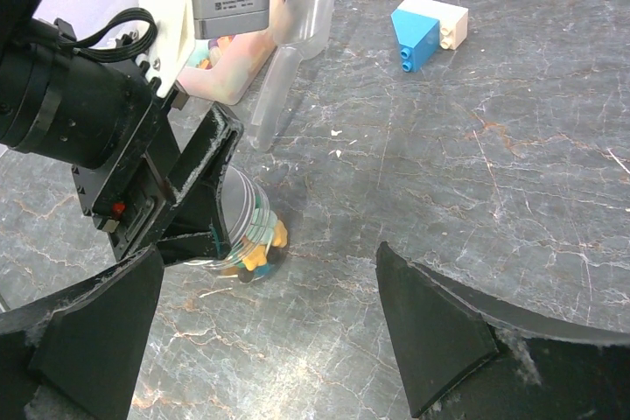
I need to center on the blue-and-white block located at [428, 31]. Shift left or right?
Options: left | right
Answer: right
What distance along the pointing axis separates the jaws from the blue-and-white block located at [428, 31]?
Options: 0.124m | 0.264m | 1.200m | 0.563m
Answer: 0.264m
